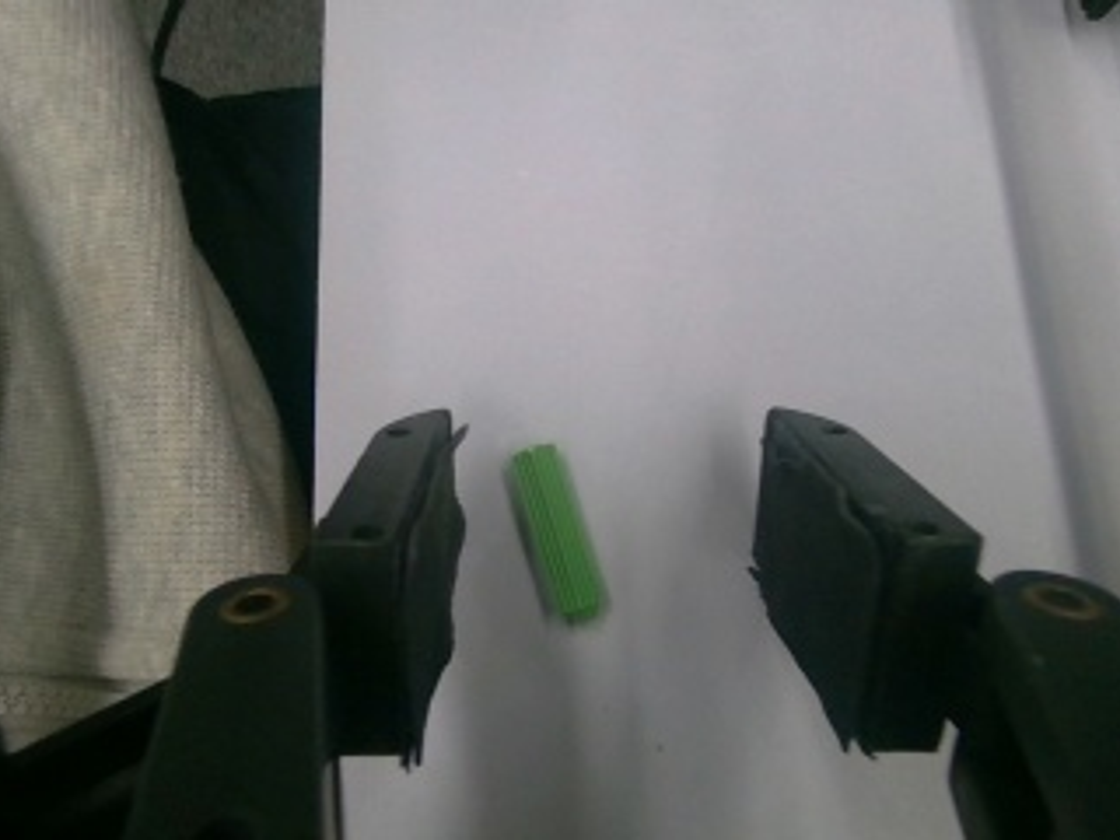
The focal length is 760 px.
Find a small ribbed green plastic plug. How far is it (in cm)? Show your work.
Pixel: (554, 533)
Edge pixels: (529, 448), (582, 622)
Size in the image = √((582 - 529)² + (622 - 448)²) = 182 px
True size ≈ 2.6 cm
Depth = focal length · true size / size in the image = 760 · 2.6 / 182 = 10.9 cm
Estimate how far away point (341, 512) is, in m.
0.07
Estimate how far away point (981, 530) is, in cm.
11.0
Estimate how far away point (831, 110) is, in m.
0.12
